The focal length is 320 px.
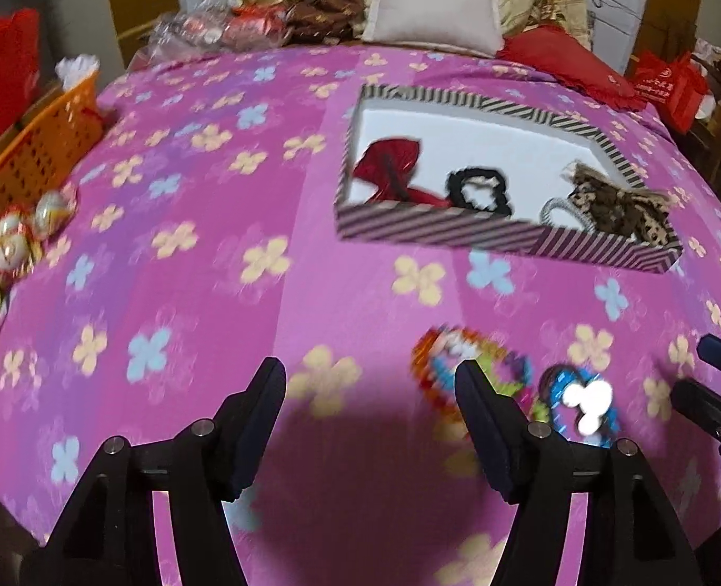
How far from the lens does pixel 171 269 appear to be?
218mm

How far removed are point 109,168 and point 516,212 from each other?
18.51 inches

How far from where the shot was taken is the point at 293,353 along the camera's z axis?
0.185 metres

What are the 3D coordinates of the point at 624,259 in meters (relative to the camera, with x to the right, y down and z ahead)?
(0.228, -0.028, 0.211)

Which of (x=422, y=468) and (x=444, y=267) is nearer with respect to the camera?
(x=422, y=468)

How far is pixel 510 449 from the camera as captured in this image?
0.068 m

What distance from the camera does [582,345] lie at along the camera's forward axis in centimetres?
18.5

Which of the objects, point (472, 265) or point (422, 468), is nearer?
point (422, 468)

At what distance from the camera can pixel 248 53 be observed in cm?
56.5

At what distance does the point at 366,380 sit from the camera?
17.6cm

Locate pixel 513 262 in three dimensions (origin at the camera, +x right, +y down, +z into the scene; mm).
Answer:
(116, -23, 225)

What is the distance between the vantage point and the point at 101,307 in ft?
0.649

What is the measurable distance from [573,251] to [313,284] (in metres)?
0.200

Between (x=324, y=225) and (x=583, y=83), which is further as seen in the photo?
(x=583, y=83)

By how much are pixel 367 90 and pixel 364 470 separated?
14.81 inches

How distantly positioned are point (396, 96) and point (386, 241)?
224 millimetres

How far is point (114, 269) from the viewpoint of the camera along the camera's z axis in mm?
219
